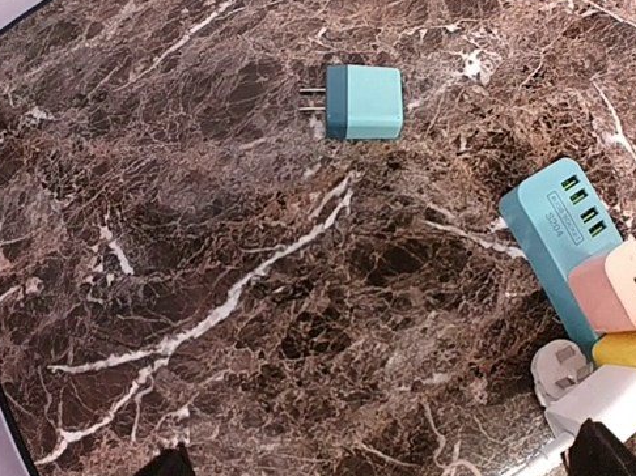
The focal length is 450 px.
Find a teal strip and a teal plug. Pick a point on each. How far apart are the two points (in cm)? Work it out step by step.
Teal strip: pixel (556, 226), depth ≈ 23.3 cm
Teal plug: pixel (363, 102), depth ≈ 24.9 cm
Difference across the image ≈ 12.9 cm
Depth difference = 24.9 − 23.3 = 1.6 cm
Distance = √(difference across the image² + depth difference²) = √(12.9² + 1.6²) = 13.0 cm
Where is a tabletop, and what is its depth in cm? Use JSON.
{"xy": [178, 250], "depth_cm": 25.8}
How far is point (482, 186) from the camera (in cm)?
26.9
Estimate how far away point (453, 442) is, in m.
0.239
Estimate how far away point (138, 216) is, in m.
0.262
